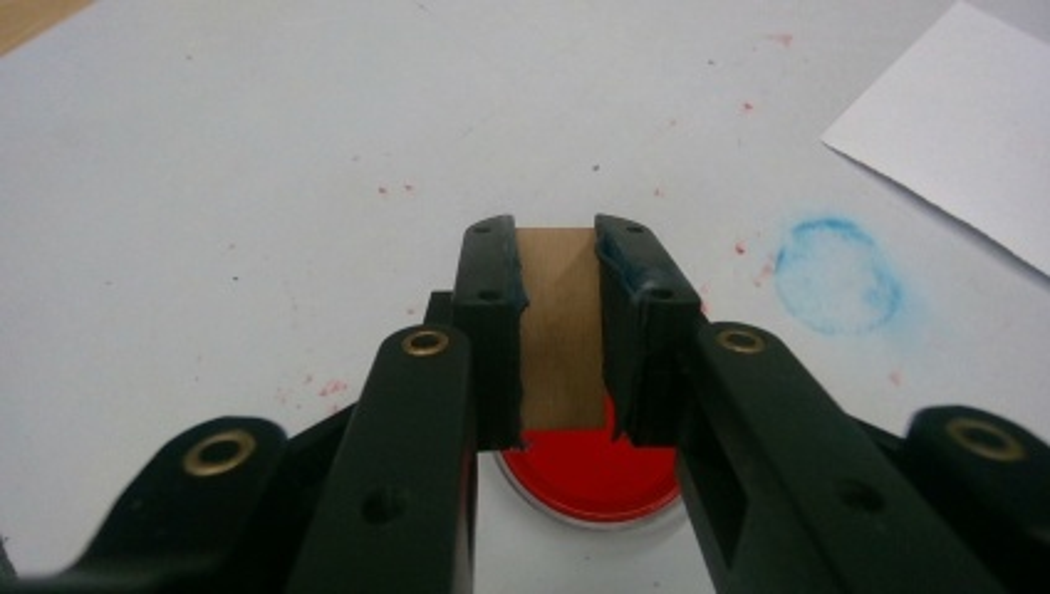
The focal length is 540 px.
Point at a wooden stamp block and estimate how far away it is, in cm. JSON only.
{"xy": [555, 330], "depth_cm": 10.6}
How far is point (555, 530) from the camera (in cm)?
18.3
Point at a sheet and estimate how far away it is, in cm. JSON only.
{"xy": [967, 137], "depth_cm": 22.1}
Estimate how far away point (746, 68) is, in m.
0.246
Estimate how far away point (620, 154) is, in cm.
23.6
